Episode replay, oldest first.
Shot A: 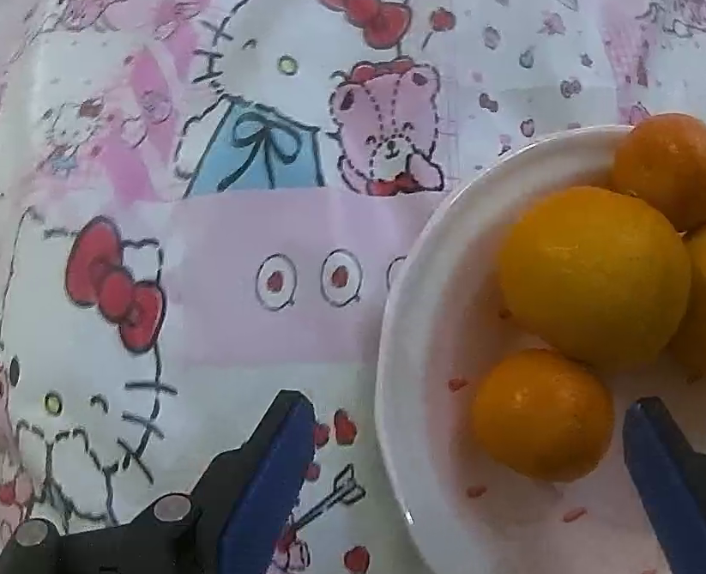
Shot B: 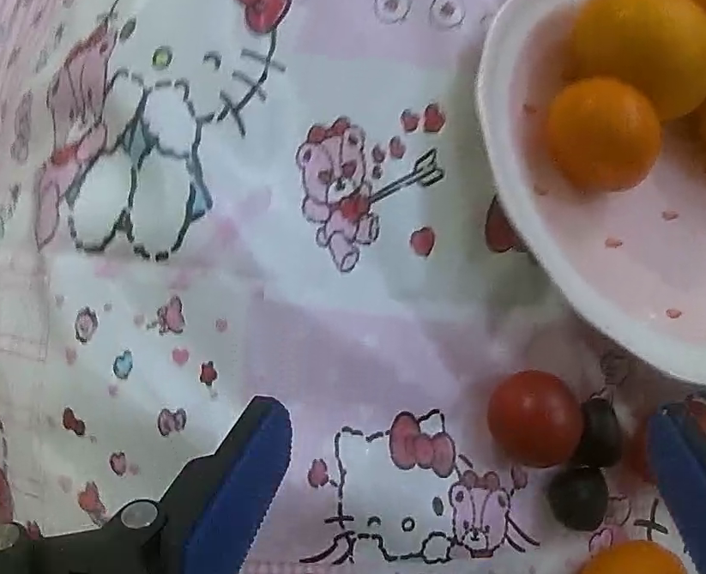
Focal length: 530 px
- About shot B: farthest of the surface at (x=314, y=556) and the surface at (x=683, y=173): The surface at (x=683, y=173).
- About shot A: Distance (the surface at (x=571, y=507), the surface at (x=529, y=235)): 9.5 centimetres.
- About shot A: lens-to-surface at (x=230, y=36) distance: 20.9 centimetres.
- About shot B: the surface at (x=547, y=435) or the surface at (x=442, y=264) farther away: The surface at (x=442, y=264).
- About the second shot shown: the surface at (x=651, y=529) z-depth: 16.5 centimetres.
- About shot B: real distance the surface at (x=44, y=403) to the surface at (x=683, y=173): 26.5 centimetres.
